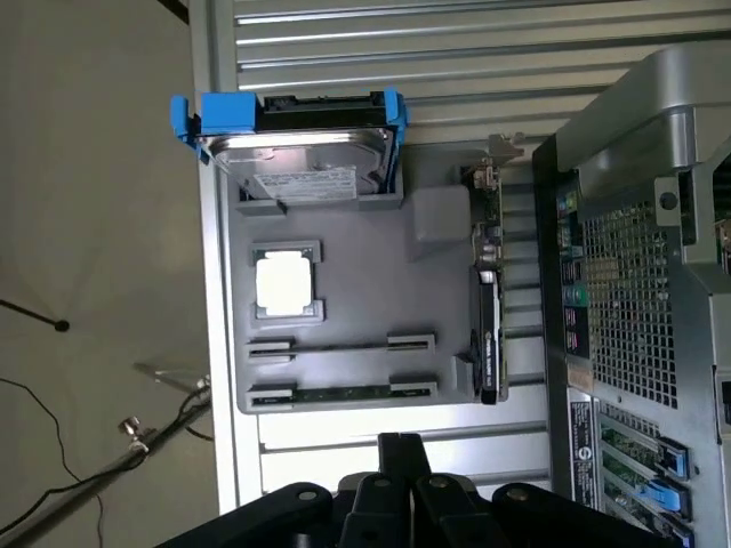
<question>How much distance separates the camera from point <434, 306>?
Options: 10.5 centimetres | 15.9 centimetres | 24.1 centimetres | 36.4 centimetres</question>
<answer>36.4 centimetres</answer>
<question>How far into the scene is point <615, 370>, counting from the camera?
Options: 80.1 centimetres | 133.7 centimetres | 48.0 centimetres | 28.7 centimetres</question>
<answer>28.7 centimetres</answer>
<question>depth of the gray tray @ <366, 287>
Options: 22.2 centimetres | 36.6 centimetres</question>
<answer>36.6 centimetres</answer>
